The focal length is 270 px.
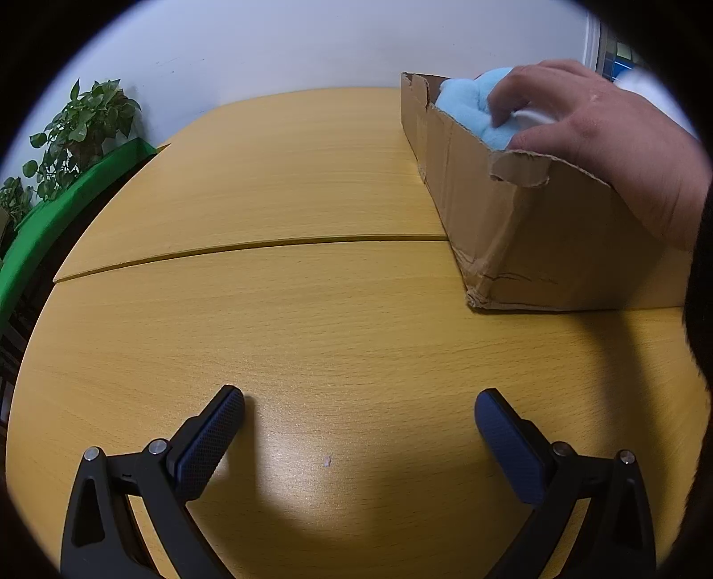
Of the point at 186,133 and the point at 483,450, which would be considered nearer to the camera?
the point at 483,450

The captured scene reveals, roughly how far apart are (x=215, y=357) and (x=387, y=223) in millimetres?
154

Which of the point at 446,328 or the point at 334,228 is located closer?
the point at 446,328

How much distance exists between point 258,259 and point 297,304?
5.3 cm

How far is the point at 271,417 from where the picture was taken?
0.121m

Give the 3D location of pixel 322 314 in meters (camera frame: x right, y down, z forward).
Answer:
(-0.020, 0.003, 0.156)

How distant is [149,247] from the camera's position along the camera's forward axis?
19.7cm

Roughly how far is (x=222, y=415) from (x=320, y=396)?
0.050 meters

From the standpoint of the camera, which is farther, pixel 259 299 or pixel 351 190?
pixel 351 190

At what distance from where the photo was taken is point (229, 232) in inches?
7.96

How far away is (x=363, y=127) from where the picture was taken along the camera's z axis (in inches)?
13.86

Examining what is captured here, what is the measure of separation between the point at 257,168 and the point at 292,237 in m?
0.153

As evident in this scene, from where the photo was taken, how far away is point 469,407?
0.123 m

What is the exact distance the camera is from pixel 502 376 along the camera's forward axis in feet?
0.433

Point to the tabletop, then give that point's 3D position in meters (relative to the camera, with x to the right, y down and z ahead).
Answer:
[312, 312], at (-0.026, 0.002, 0.157)

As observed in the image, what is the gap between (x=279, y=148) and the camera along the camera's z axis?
31.0cm

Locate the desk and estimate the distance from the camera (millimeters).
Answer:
[276, 321], 153 millimeters

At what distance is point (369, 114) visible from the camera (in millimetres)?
400

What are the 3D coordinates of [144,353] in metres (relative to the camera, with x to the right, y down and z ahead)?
(-0.140, 0.030, 0.137)
